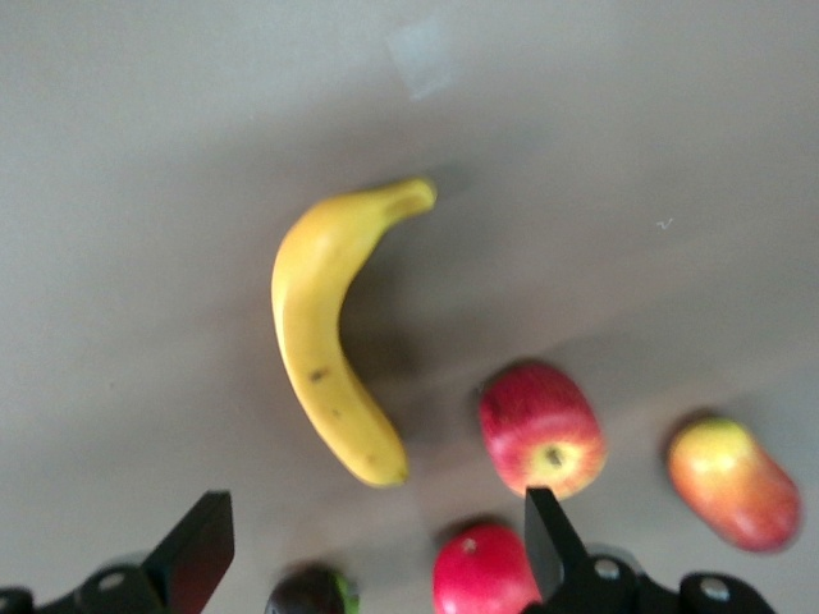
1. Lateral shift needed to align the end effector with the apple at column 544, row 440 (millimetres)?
78 right
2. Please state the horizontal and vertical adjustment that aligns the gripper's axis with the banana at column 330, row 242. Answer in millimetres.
28 left; 89 up
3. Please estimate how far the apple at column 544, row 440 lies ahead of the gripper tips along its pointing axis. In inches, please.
3.7
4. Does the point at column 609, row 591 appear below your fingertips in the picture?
yes
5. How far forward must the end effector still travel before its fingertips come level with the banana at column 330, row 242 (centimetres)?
7.4
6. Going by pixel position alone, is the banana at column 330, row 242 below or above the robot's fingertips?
above
